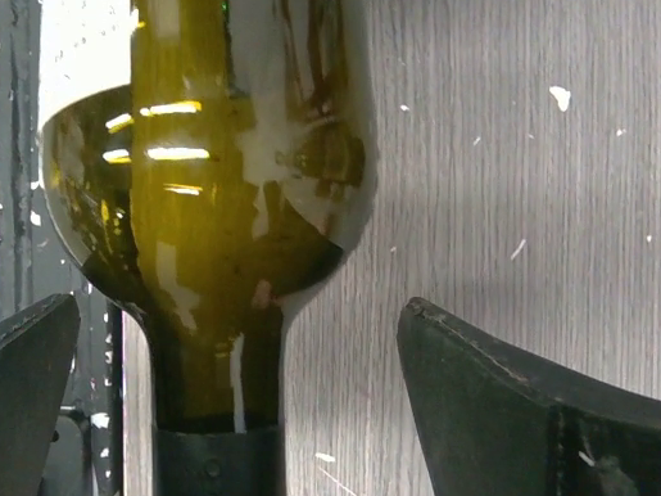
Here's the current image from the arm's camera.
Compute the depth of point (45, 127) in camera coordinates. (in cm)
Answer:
From the viewpoint of this photo, point (45, 127) is 10.0 cm away.
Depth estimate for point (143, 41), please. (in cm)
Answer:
From the lens, point (143, 41) is about 9.0 cm away.
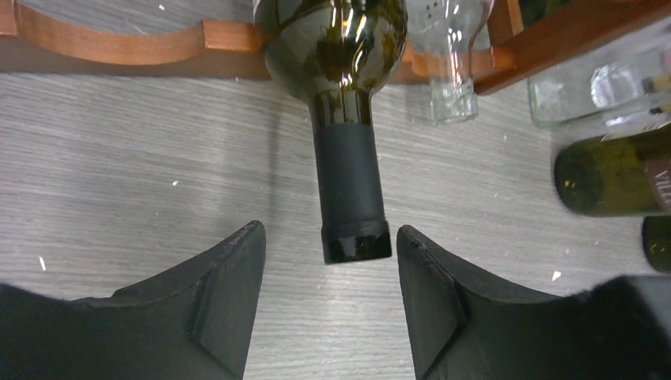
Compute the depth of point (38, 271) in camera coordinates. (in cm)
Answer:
From the viewpoint of this photo, point (38, 271) is 16.1 cm away.
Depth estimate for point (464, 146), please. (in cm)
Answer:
From the lens, point (464, 146) is about 27.4 cm away.
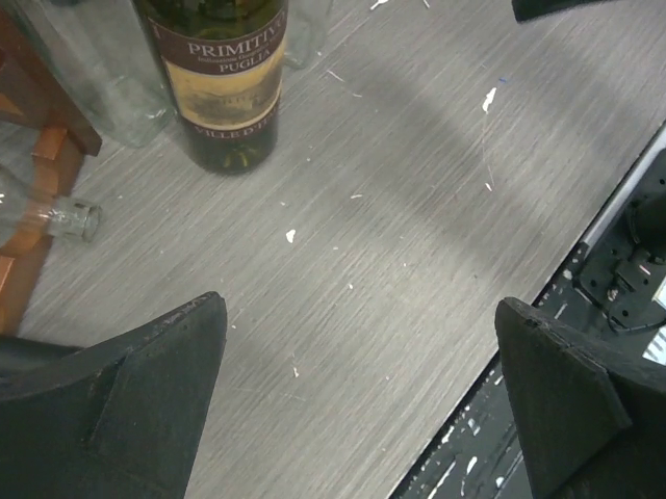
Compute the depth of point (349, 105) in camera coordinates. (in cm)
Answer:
From the viewpoint of this photo, point (349, 105) is 39.9 cm away.
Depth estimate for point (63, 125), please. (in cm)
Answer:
From the lens, point (63, 125) is about 31.5 cm away.
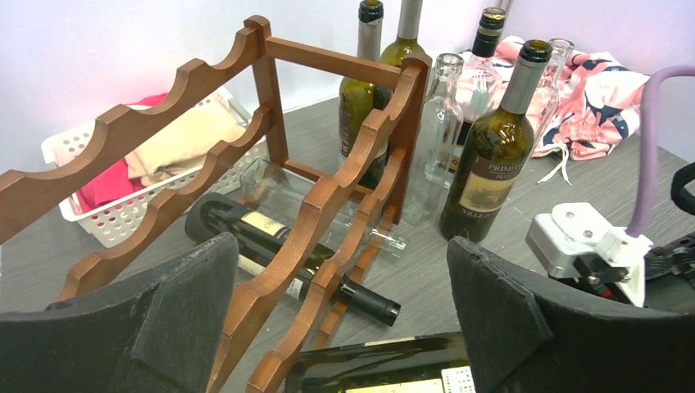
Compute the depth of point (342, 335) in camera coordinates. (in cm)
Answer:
From the viewpoint of this photo, point (342, 335) is 43.9 cm away.
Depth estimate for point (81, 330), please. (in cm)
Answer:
From the lens, point (81, 330) is about 6.1 cm away.
